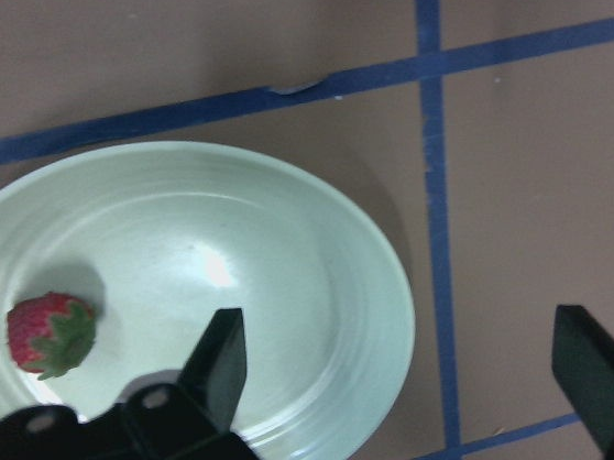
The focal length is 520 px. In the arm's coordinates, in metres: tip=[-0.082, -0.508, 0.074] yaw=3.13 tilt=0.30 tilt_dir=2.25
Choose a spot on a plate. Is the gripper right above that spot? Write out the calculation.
Plate: at (167, 233)
Where the gripper would land: (365, 234)
Gap right in the picture ≈ -0.078 m
Gap up in the picture ≈ 0.002 m
Picture right, in the arm's axes = (cos(yaw), sin(yaw)) = (cos(3.13), sin(3.13)) = (-1.000, 0.012)
Picture up, in the arm's axes = (-sin(yaw), cos(yaw)) = (-0.012, -1.000)
Move = gap right × picture right + gap up × picture up = -0.078 × (-1.000, 0.012) + 0.002 × (-0.012, -1.000) = (0.078, -0.003) m
Target = tip + move = (-0.082, -0.508) + (0.078, -0.003) = (-0.004, -0.511) m
Distance to move = √(0.078² + (-0.003)²) = 0.078 m
Lined up (within 0.02 m)? 0.078 ≥ 0.02, so no
